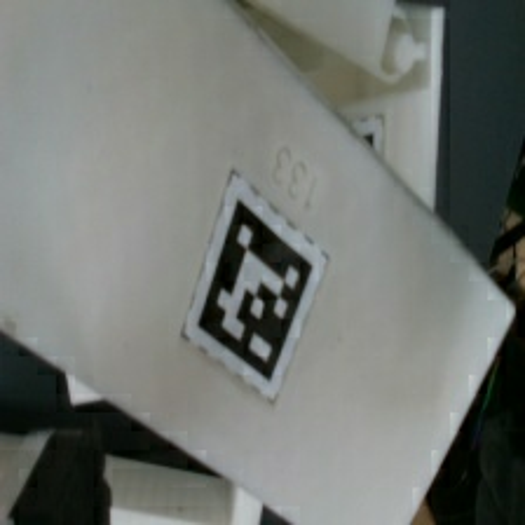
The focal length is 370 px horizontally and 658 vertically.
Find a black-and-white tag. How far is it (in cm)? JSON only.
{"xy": [258, 284], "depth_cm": 8.5}
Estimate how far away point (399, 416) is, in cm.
9.8
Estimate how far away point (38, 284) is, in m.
0.08
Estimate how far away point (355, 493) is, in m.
0.10
